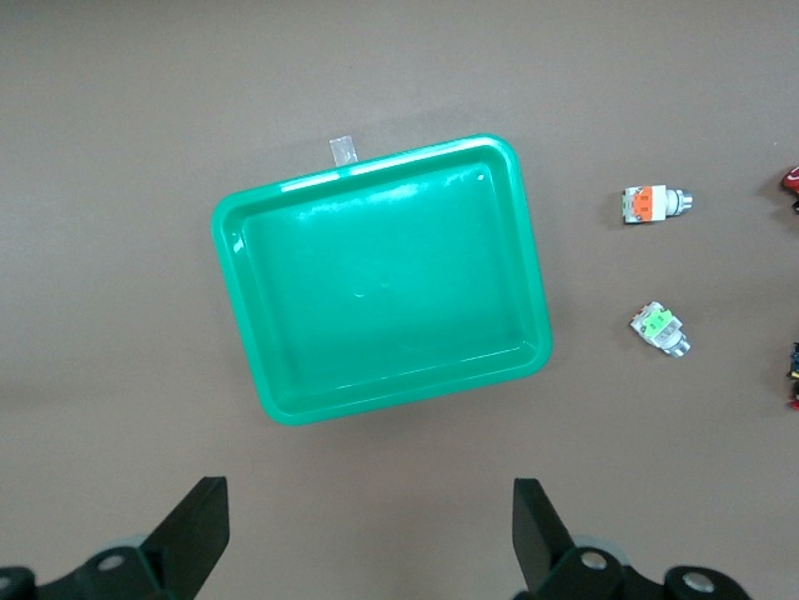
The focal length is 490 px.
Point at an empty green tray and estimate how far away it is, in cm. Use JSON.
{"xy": [375, 275], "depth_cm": 54.5}
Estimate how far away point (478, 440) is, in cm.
57.6
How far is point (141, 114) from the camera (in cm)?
52.2
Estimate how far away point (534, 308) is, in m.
0.522
